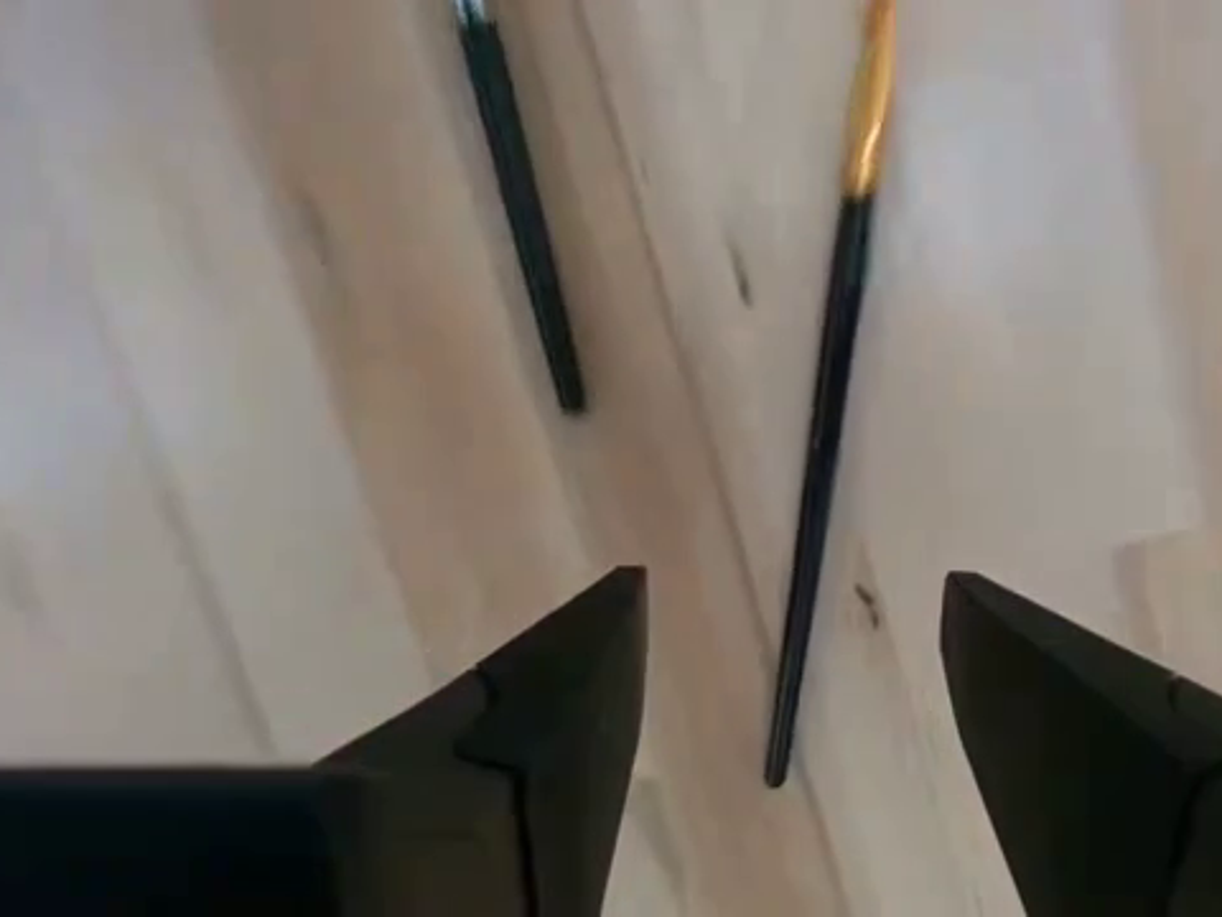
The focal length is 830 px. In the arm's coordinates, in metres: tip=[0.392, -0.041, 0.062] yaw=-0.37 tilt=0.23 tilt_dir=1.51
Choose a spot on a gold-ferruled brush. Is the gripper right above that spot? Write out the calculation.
Gold-ferruled brush: pixel (826, 383)
Going straight down, the gripper lands at: (790, 502)
Error right in the image ≈ 0.007 m
Error up in the image ≈ 0.026 m
Image right, in the arm's axes = (cos(yaw), sin(yaw)) = (cos(-0.37), sin(-0.37)) = (0.932, -0.362)
Image up, in the arm's axes = (-sin(yaw), cos(yaw)) = (0.362, 0.932)
Move = error right × image right + error up × image up = 0.007 × (0.932, -0.362) + 0.026 × (0.362, 0.932) = (0.016, 0.022) m
Target = tip + move = (0.392, -0.041) + (0.016, 0.022) = (0.408, -0.019) m
Distance to move = √(0.016² + 0.022²) = 0.027 m
Lined up (within 0.02 m)? 0.027 ≥ 0.02, so no
